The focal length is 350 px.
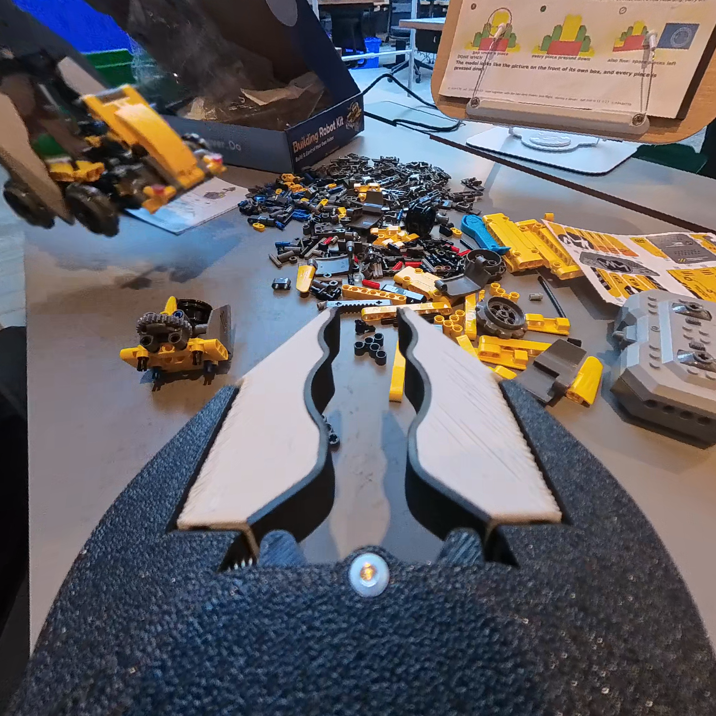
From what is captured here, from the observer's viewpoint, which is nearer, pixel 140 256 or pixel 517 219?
pixel 140 256

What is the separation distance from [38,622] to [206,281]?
0.808ft

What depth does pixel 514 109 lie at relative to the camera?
0.431 meters

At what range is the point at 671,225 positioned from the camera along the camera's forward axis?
363 millimetres

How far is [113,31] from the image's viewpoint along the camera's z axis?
788mm

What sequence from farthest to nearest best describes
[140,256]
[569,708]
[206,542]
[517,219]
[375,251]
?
[517,219] → [140,256] → [375,251] → [206,542] → [569,708]

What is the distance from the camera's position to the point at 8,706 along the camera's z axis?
19.9 centimetres

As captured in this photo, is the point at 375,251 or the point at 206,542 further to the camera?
the point at 375,251

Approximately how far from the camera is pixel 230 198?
0.448 metres

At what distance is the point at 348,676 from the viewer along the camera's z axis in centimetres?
4.4

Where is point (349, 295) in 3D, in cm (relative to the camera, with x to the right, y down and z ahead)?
(-0.7, -5.4, 29.8)

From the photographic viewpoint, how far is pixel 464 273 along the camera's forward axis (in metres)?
0.297

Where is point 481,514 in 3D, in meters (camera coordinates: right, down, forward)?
(0.022, 0.028, 0.064)

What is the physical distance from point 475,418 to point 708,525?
0.175 metres

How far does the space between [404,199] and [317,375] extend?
1.234 ft

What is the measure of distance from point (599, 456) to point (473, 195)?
0.338m

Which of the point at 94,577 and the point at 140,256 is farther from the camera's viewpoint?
the point at 140,256

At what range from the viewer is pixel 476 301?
0.280 metres

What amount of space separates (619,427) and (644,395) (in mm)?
25

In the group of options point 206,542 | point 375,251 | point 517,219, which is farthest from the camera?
point 517,219

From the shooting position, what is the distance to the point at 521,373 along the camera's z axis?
227 mm

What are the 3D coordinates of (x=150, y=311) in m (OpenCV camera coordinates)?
(-0.169, -0.040, 0.297)

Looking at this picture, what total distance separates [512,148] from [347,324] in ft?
1.541
